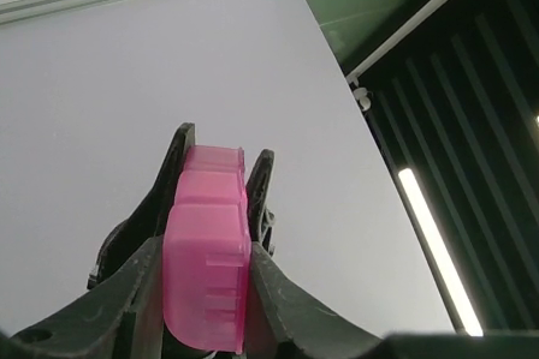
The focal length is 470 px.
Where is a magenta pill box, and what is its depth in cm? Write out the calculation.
Pixel: (206, 268)
Opposite edges: (164, 245), (250, 252)
Apparent size = sqrt((250 - 164)^2 + (252 - 245)^2) = 86 px
Real size: about 2.3 cm
Distance from the camera = focal length * real size / apparent size = 470 * 2.3 / 86 = 12.6 cm
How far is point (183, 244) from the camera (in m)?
0.122
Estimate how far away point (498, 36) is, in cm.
257.4
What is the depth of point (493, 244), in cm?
280.9
